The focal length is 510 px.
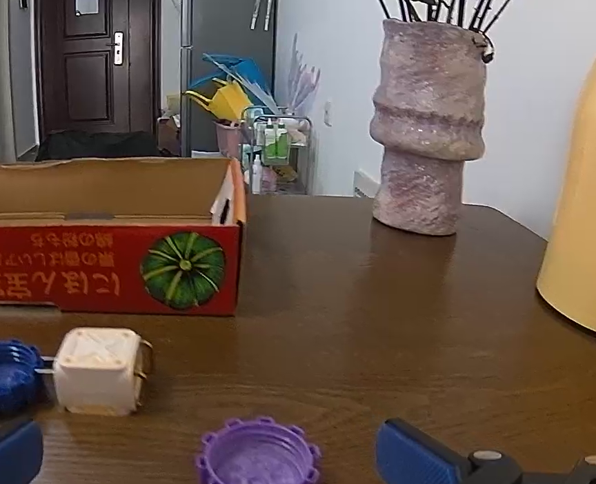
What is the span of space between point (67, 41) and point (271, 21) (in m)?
2.385

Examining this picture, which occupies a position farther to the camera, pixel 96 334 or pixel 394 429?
pixel 96 334

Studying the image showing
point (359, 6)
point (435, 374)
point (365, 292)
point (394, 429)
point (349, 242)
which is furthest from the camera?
point (359, 6)

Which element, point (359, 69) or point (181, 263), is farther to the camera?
point (359, 69)

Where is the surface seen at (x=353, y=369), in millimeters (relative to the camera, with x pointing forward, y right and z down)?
(324, 37, 81)

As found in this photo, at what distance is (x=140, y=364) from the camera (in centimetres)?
27.7

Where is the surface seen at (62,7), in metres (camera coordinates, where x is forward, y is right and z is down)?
(4.071, -2.071, -2.257)

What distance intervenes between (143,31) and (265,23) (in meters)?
1.955

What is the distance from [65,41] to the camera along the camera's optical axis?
4190 mm

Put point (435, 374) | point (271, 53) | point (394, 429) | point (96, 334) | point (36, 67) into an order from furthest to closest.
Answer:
point (36, 67)
point (271, 53)
point (435, 374)
point (96, 334)
point (394, 429)

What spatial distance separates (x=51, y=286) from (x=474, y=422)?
30.3 cm

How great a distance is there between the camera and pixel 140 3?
166.98 inches

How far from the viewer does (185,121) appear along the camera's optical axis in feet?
10.091

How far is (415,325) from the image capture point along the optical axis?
38.7cm

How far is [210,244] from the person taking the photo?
1.136 ft

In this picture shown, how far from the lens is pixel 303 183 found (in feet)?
7.287

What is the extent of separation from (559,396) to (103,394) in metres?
0.295

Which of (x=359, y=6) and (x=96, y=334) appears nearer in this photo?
(x=96, y=334)

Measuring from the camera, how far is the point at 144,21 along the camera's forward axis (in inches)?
169.70

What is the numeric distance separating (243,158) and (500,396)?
2.142 meters

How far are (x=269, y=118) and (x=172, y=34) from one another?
9.538 ft

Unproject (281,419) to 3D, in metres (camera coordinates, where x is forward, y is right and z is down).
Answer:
(0.271, -0.008, 0.097)

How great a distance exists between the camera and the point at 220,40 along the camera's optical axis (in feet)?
9.618
